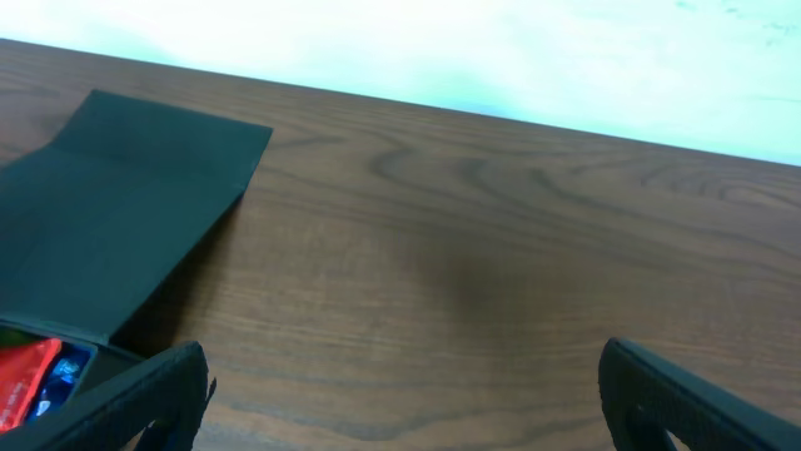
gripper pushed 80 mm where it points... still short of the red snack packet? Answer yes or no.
Yes.
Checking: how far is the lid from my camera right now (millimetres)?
362 mm.
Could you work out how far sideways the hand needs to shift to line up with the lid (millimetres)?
Left 252 mm.
